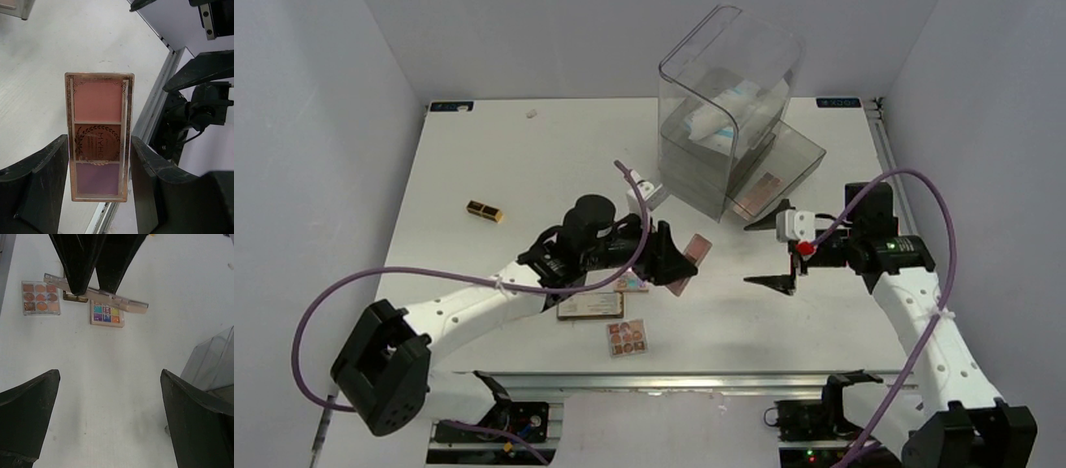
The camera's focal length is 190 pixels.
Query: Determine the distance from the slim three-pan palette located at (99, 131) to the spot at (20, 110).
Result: 20.0 cm
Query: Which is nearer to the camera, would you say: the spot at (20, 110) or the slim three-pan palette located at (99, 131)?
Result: the slim three-pan palette located at (99, 131)
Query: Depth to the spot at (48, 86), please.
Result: 32.6 cm
